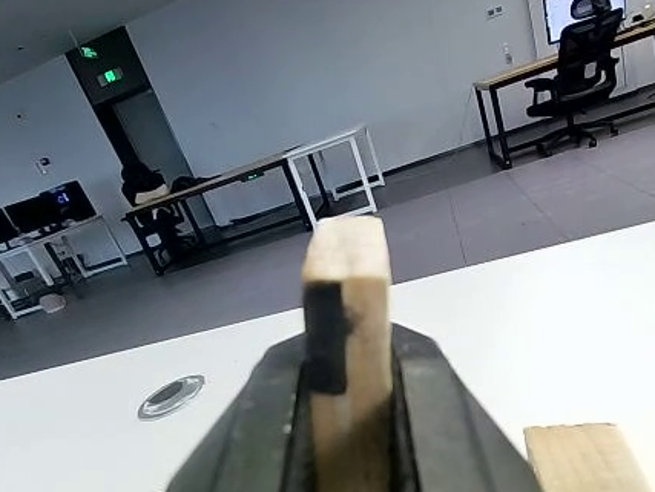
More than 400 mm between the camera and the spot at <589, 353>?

no

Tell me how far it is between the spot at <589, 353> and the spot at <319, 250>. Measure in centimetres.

About 21.5 cm, straight-line.

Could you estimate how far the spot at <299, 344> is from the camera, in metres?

Depth: 0.081 m.

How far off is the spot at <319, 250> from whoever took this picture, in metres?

Roughly 0.076 m from the viewpoint.

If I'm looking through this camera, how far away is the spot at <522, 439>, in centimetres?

Close to 18.9 cm.

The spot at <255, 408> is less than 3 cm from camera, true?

no

